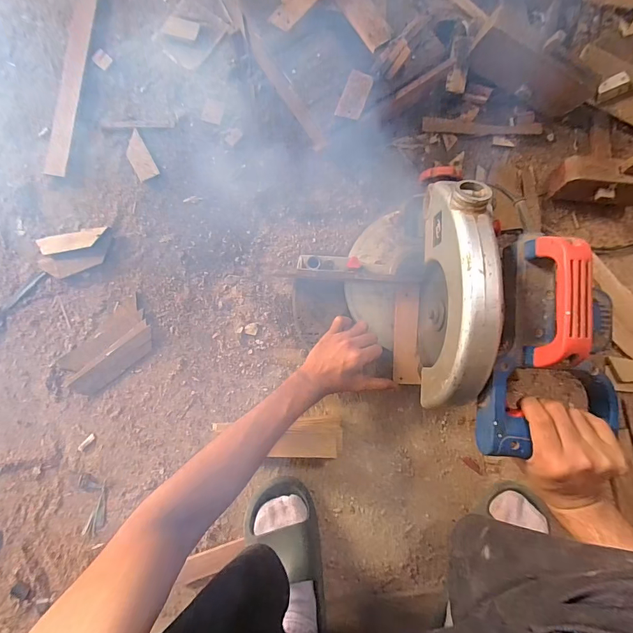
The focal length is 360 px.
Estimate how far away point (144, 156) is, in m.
0.61
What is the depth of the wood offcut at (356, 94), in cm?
49.7
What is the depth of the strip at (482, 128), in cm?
58.2
